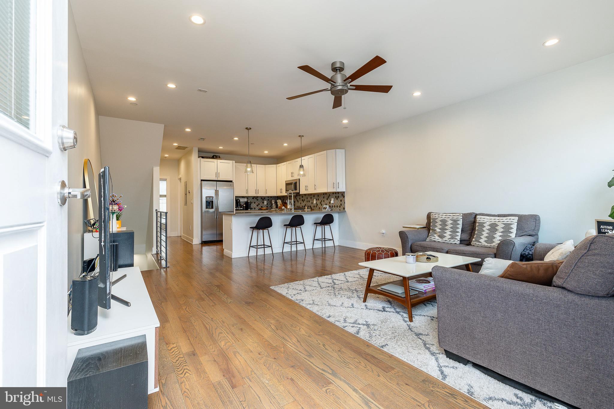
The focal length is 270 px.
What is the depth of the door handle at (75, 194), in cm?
68.1
